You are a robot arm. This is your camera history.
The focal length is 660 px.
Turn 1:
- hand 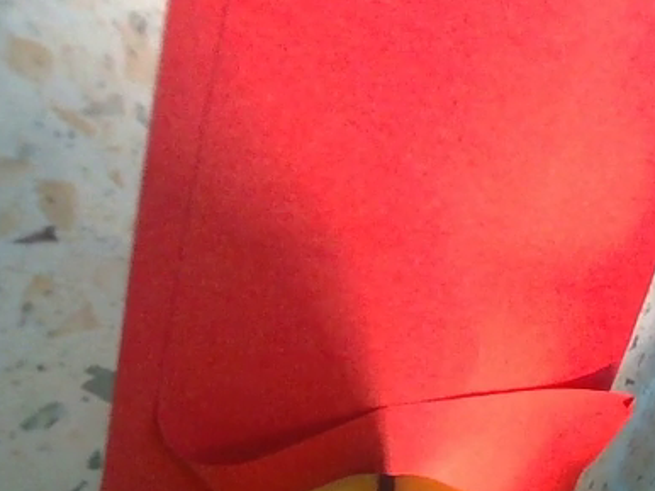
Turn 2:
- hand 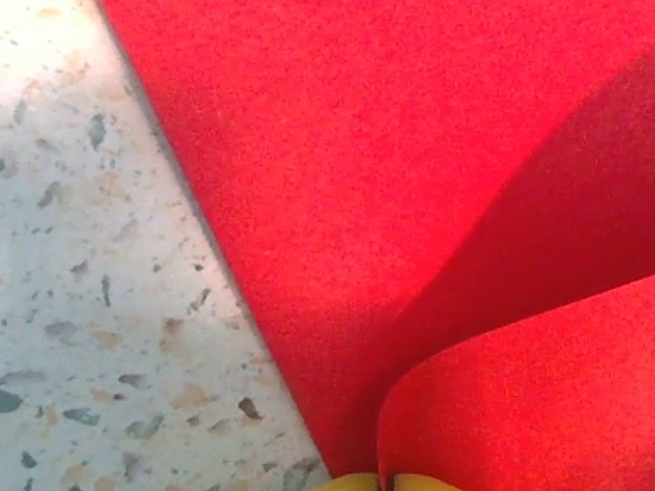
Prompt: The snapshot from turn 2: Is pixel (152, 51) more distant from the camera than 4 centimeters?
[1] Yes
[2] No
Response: [1]

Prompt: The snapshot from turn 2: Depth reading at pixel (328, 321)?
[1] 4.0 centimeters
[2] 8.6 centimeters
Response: [2]

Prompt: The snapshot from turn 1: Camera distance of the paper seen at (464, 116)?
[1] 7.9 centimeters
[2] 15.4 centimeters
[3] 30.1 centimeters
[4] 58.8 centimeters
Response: [1]

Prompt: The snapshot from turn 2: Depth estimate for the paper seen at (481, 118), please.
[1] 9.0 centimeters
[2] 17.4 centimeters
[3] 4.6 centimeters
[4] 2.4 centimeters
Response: [1]

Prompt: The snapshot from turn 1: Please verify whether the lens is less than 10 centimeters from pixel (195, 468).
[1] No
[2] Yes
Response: [2]

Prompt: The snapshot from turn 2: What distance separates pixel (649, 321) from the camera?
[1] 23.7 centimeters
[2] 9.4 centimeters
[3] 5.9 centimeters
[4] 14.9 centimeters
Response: [2]

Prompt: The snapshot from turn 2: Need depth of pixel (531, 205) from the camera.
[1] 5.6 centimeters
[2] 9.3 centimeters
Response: [2]

